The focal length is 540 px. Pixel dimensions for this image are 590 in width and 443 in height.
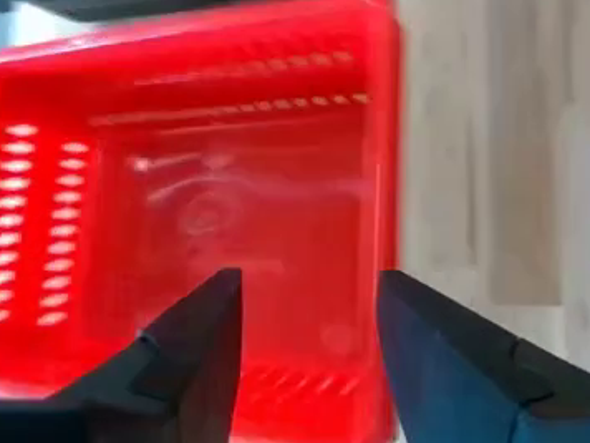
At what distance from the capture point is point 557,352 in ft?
0.988

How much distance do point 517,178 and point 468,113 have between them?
0.050 m

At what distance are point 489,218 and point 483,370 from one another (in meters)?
0.271

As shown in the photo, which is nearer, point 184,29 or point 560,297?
point 184,29

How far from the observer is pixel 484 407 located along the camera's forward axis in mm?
68

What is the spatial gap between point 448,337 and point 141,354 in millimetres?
42

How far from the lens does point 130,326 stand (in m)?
0.339

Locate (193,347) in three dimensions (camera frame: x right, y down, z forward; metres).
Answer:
(-0.014, 0.017, 0.071)

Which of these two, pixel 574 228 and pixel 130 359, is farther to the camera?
pixel 574 228

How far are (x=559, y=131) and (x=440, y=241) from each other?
0.094m

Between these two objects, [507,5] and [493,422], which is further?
[507,5]

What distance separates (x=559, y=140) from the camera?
0.318m

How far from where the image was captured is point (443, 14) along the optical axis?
35.2 centimetres

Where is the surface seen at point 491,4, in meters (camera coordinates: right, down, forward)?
(0.125, -0.139, 0.343)

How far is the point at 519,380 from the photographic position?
0.066m

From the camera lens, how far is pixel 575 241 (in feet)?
1.007

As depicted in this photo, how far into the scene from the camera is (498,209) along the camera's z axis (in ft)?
1.057
